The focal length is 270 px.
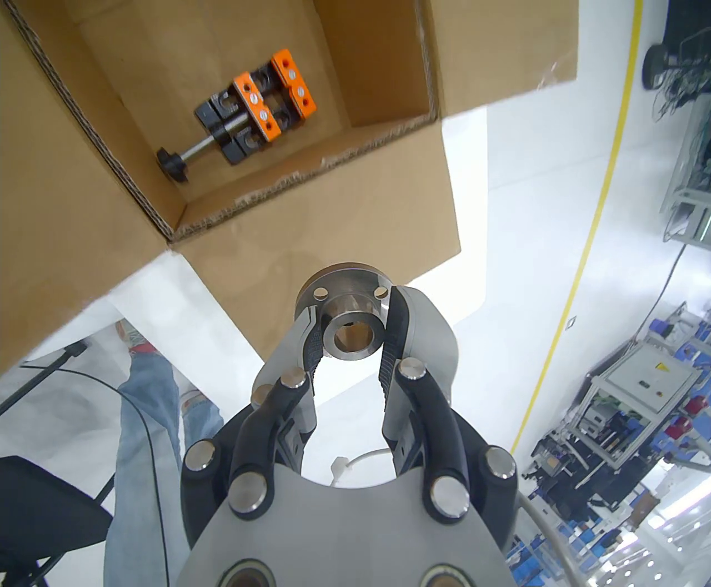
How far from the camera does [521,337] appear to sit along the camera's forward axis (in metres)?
2.103

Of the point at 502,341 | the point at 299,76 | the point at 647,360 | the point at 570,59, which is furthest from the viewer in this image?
the point at 647,360

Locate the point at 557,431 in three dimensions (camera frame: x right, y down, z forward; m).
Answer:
(2.863, 1.792, 3.684)

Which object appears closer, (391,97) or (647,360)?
(391,97)

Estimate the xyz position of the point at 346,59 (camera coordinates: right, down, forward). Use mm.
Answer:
(-4, -256, 271)

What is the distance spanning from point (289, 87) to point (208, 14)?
103 mm

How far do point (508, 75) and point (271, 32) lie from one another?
0.809ft

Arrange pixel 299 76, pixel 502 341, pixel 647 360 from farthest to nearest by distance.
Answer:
pixel 647 360 > pixel 502 341 > pixel 299 76

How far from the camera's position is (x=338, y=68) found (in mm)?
297

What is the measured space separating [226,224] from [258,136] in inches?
6.39

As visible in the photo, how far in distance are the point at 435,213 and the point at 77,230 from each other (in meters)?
0.273

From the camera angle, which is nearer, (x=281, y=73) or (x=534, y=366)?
(x=281, y=73)

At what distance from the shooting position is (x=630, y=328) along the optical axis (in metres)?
3.267

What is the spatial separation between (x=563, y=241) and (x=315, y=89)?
208.4 cm

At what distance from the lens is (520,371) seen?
7.762 feet

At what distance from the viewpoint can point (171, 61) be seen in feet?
0.818

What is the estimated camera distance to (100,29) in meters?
0.215

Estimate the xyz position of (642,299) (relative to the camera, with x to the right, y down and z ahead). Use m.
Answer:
(3.467, -0.025, 3.019)

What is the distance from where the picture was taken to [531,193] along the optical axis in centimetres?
144.2

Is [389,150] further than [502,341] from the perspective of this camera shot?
No

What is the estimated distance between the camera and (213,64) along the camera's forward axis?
10.39 inches

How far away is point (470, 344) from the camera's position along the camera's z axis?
1.851 m

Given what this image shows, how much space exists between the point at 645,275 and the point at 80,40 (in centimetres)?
421.5
